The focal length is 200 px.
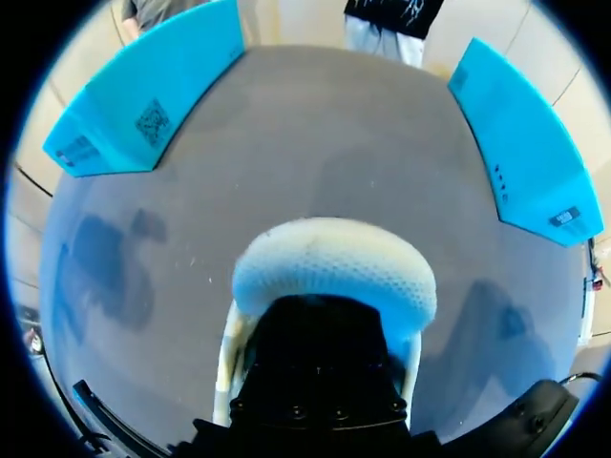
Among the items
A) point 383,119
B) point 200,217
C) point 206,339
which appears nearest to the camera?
point 206,339

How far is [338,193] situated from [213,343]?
0.158 meters

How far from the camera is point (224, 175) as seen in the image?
16.3 centimetres

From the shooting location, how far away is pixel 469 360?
125mm

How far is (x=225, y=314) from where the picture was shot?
130mm

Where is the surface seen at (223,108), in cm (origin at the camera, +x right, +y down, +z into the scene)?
(-11.6, -15.5, 19.1)

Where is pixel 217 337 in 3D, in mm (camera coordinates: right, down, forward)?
(-77, 78, 124)

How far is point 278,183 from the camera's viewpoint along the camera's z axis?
6.40 inches

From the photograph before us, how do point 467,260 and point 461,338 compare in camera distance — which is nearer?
point 461,338

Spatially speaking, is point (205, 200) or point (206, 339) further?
point (205, 200)

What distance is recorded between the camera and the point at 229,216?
0.152 m

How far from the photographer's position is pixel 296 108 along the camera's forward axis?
19.3cm

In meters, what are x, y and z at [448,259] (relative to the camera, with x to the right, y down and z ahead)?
(0.116, 0.022, 0.153)

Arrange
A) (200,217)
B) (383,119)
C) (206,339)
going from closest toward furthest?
(206,339) < (200,217) < (383,119)

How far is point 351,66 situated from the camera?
0.773 ft

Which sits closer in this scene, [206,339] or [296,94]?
[206,339]

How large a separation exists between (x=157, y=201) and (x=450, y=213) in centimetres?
29.1

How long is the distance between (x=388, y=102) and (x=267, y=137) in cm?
16.2

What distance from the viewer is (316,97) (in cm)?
20.0

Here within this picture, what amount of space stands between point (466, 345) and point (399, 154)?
0.664 ft

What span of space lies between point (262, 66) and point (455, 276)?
38.0 centimetres

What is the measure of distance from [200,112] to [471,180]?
0.344 m

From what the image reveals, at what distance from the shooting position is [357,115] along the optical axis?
19.4 centimetres
